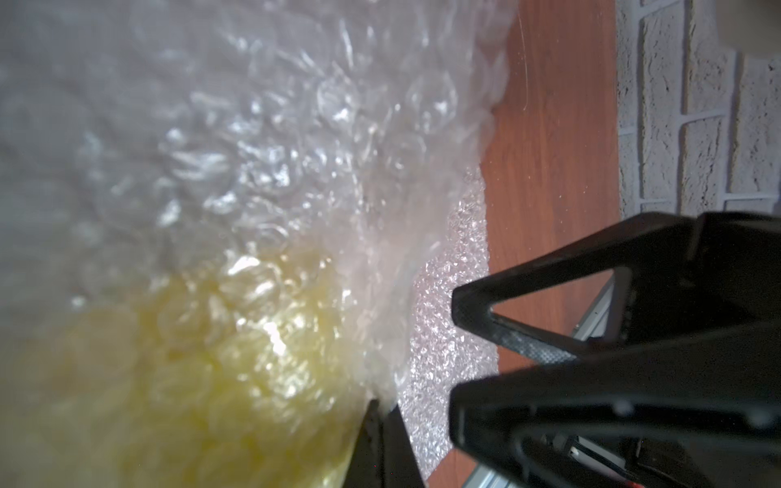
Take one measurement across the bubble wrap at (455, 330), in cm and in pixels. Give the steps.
True size ≈ 22.3 cm
Endpoints: (437, 465), (477, 167)
Size in pixels = √((477 − 437)² + (465 − 167)²) = 301 px
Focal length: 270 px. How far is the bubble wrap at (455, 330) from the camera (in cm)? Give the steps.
Distance from the camera = focal length × true size ÷ size in pixels = 270 × 22.3 ÷ 301 = 20.0 cm
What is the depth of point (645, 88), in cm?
41.3
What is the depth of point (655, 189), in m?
0.46
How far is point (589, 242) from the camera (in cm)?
11.4
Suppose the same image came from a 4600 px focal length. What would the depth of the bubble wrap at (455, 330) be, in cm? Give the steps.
Distance from the camera = focal length × true size ÷ size in pixels = 4600 × 22.3 ÷ 301 = 340.8 cm
